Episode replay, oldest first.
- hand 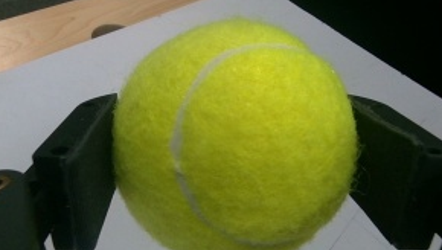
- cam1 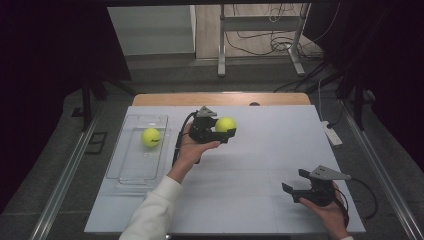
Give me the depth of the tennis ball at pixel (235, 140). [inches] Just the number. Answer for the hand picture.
3.1
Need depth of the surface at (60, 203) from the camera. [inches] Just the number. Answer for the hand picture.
3.0
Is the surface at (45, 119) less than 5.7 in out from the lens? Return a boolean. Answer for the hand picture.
False
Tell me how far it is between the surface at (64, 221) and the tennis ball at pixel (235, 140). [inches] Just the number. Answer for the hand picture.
1.8
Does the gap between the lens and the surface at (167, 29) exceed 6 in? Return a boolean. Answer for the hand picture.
True
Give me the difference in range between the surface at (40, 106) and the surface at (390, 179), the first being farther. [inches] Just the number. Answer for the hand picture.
7.4
